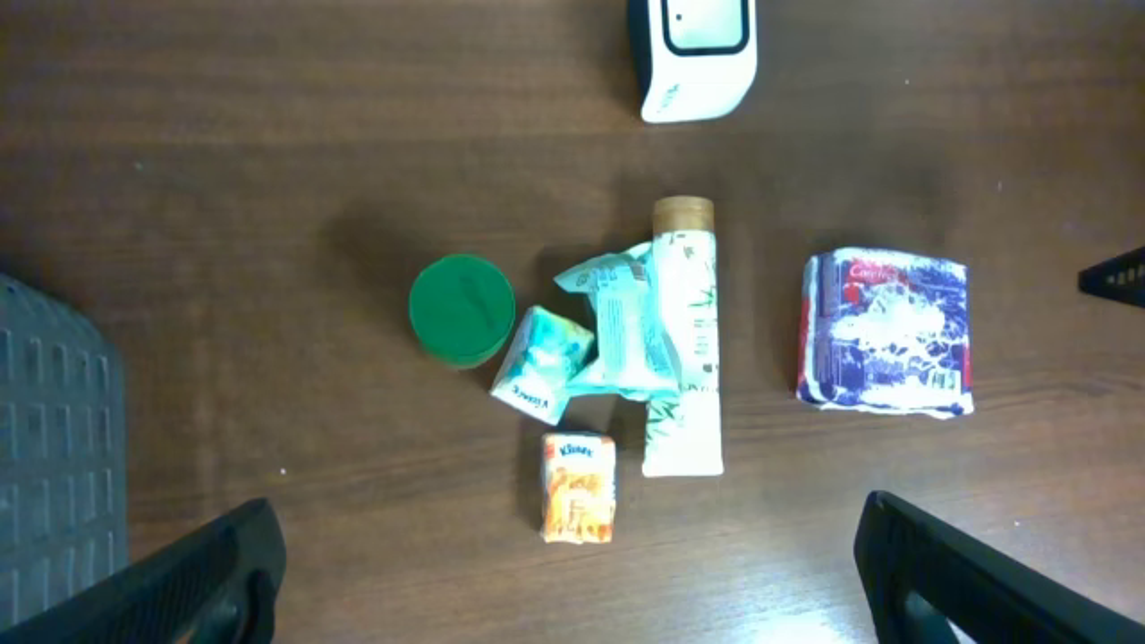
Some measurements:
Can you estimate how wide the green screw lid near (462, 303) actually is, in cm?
Somewhere near 6.3 cm.
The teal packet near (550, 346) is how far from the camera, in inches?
Roughly 16.5 in from the viewpoint.
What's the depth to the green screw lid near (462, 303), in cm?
Roughly 36.2 cm from the viewpoint.
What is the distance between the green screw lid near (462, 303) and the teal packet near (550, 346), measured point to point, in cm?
Just about 8.3 cm.
